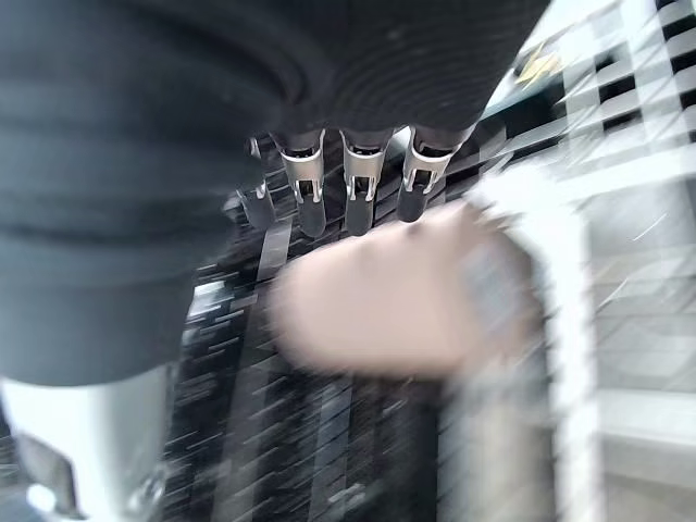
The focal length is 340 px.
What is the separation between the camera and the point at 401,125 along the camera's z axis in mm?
82

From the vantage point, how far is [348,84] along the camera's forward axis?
0.210ft

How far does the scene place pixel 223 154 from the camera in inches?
2.39

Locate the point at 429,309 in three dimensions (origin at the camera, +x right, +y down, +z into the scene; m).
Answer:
(0.040, 0.013, 0.140)

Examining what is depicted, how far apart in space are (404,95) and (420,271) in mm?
85

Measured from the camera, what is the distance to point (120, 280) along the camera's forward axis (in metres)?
0.078

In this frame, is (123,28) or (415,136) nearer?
(123,28)

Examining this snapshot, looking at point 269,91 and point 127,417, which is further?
point 127,417

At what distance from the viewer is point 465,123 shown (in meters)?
0.079

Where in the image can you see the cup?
(381,305)

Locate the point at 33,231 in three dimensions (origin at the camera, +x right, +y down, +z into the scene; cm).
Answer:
(-5.5, -0.9, 6.3)

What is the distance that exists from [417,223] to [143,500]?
166 millimetres

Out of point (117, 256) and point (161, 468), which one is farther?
point (161, 468)

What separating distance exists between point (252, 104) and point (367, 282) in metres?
0.105

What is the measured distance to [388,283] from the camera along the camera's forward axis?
149 mm

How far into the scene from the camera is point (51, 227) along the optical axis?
6.0 cm

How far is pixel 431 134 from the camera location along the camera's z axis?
10.5cm

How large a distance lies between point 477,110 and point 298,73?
42 millimetres
